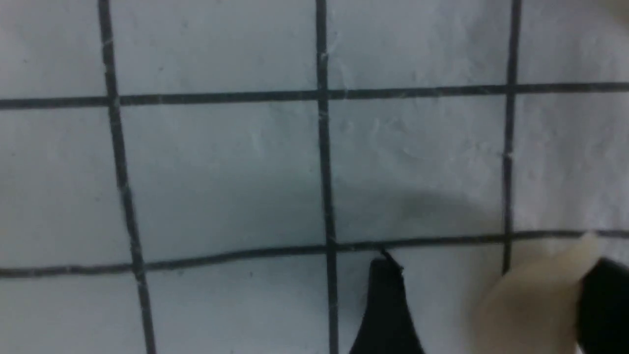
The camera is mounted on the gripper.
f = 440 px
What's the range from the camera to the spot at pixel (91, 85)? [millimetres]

It's roughly 117mm from the lens.

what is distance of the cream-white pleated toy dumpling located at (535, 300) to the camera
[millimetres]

Roughly 124mm.

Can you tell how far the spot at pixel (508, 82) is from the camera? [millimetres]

The spot at pixel (508, 82) sits about 123mm away.

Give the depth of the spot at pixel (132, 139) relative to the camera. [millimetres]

120mm or so.

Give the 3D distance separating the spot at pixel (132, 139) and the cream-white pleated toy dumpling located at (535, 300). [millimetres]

119mm

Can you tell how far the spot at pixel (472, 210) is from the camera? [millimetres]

About 129mm from the camera.

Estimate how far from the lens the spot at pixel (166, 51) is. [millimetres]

Depth: 117mm.

